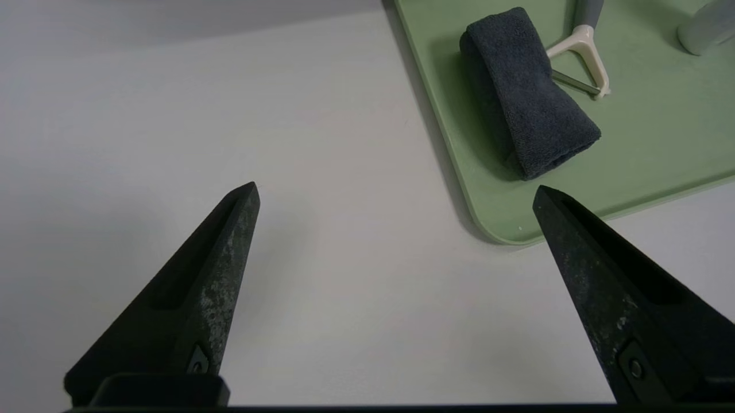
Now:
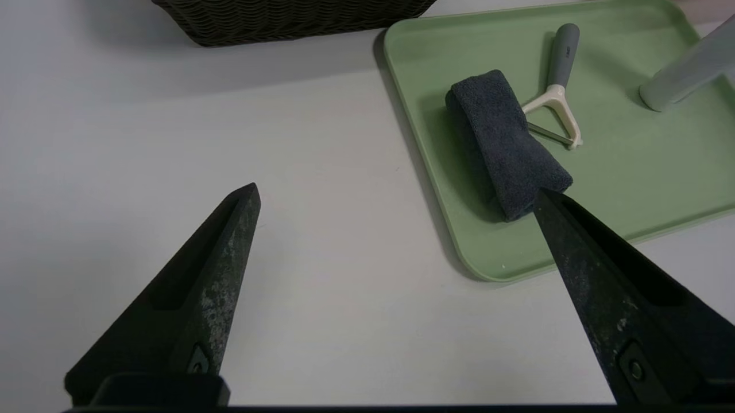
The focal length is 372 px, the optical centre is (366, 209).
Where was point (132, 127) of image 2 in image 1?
[112, 78]
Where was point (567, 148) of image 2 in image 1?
[593, 98]
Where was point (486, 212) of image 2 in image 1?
[503, 169]
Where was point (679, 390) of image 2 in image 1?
on the gripper
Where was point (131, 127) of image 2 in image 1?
[110, 78]
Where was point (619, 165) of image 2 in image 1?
[650, 117]
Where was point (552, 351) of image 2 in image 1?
[569, 317]
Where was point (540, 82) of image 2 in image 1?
[565, 23]
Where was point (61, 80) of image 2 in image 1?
[26, 24]
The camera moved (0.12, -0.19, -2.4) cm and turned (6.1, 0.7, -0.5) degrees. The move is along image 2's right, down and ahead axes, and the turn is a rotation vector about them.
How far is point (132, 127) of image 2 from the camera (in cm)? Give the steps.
Match in image 1: (112, 78)
Lens distortion: small
Corrected for the turn = (112, 78) rotated by (-6.1, -0.7, 0.5) degrees = (114, 118)
Parallax in x = 114 - 132 = -18 px
Pixels from centre = 114 - 366 = -252 px
Depth = (focal length * move right - pixels from centre * move ahead) / parallax = (372 * 0.12 - (-252) * (-2.4)) / (-18) = (44.64 - 604.8) / (-18) = -560.16 / (-18) = 31.1 cm
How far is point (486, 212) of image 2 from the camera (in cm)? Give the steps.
Match in image 1: (503, 169)
Lens distortion: small
Corrected for the turn = (503, 169) rotated by (-6.1, -0.7, 0.5) degrees = (497, 210)
Parallax in x = 497 - 486 = 11 px
Pixels from centre = 497 - 366 = 131 px
Depth = (focal length * move right - pixels from centre * move ahead) / parallax = (372 * 0.12 - 131 * (-2.4)) / 11 = (44.64 - (-314.4)) / 11 = 359.04 / 11 = 32.6 cm
